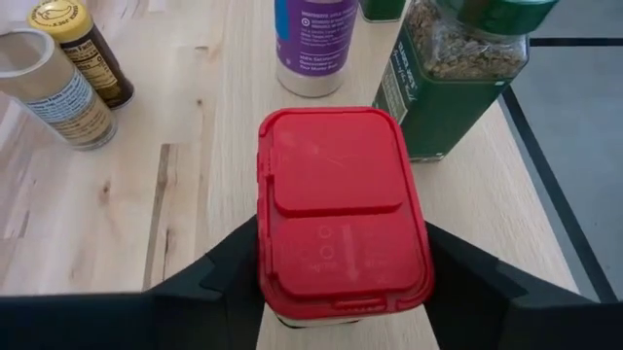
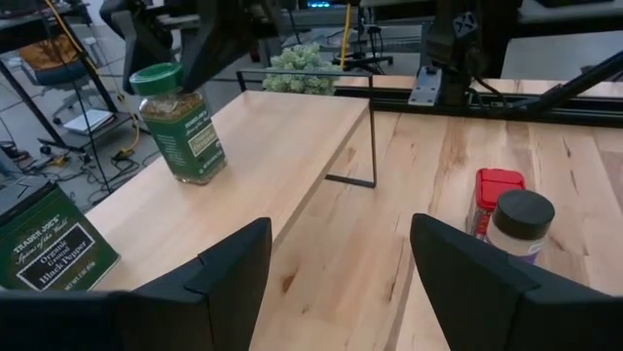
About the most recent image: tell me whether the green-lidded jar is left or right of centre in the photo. left
